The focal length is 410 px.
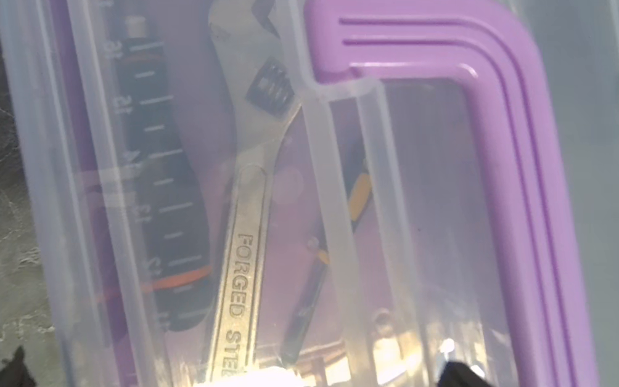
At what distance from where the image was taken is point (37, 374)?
185 mm

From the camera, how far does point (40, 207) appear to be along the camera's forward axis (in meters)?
0.179

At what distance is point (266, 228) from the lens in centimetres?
20.9

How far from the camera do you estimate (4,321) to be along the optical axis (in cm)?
17.8

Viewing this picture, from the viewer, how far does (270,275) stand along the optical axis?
0.212 metres

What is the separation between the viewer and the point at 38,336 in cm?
18.4

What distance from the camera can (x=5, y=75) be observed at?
0.556 ft

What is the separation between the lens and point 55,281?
18.3 cm
